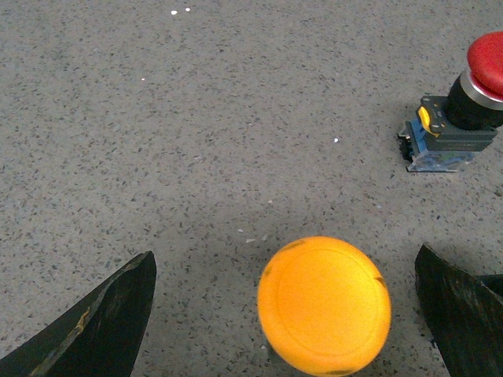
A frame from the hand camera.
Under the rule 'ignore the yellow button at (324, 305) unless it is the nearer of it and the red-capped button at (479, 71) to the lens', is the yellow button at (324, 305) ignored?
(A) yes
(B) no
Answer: B
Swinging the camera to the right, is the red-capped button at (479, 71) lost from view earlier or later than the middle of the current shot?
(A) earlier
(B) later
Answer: B
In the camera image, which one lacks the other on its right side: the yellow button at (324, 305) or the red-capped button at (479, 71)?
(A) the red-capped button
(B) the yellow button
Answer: A
